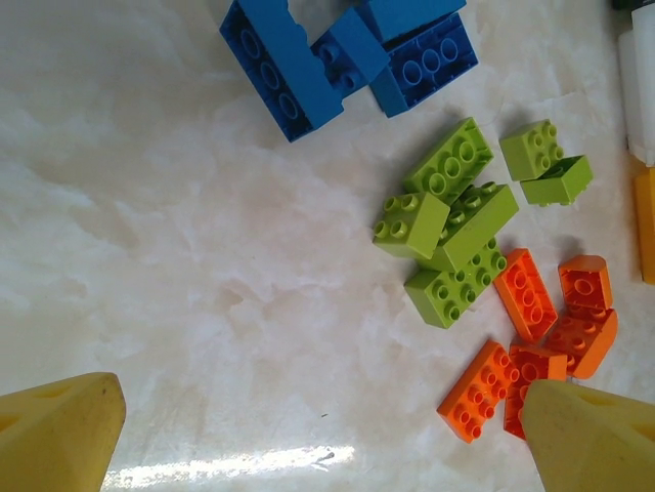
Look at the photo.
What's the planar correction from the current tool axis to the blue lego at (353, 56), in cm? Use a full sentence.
In gripper coordinates, pointing the fingers straight at the blue lego at (353, 56) calls for a shift of 1.4cm to the right and 7.0cm up.
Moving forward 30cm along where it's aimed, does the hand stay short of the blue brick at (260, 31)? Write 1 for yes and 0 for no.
0
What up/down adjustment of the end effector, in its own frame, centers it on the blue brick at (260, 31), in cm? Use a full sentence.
Viewed through the wrist-mounted camera, the blue brick at (260, 31) is displaced vertically from the gripper's boresight by 8.1cm up.
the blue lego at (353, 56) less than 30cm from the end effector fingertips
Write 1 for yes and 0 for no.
1
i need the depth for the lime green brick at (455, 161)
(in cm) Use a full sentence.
Along the camera's viewing axis, the lime green brick at (455, 161) is 24.7cm out.
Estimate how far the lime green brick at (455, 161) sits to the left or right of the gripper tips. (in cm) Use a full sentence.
The left/right gap between the gripper fingers and the lime green brick at (455, 161) measures 8.1cm to the right.
